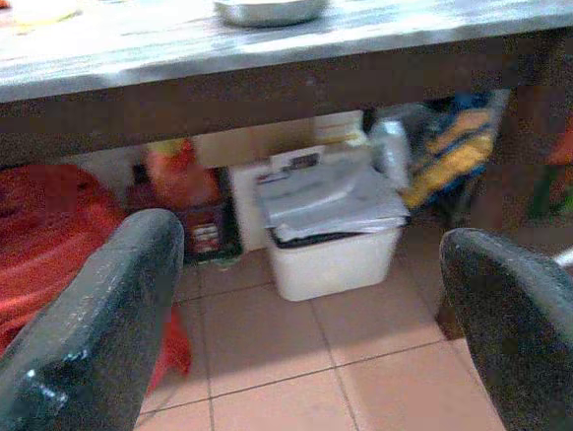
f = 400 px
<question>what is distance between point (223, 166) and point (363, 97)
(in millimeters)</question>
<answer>I'd say 610 millimetres.</answer>
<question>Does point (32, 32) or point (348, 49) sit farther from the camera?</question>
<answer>Point (32, 32) is the more distant one.</answer>
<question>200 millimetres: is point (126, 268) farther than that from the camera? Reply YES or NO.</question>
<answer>NO</answer>
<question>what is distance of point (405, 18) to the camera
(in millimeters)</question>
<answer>Point (405, 18) sits about 435 millimetres away.</answer>
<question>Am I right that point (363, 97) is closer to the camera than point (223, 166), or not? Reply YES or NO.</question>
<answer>YES</answer>
